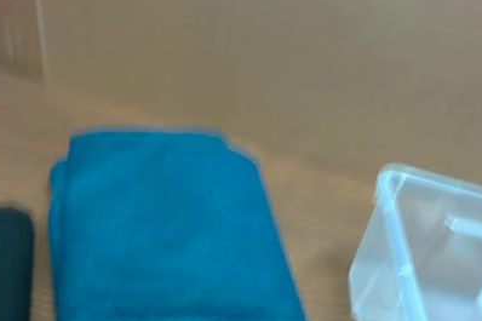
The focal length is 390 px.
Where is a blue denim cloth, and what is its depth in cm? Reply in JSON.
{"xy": [178, 299], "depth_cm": 31.7}
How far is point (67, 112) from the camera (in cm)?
60.7
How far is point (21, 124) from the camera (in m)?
0.553
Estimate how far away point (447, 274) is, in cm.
46.7
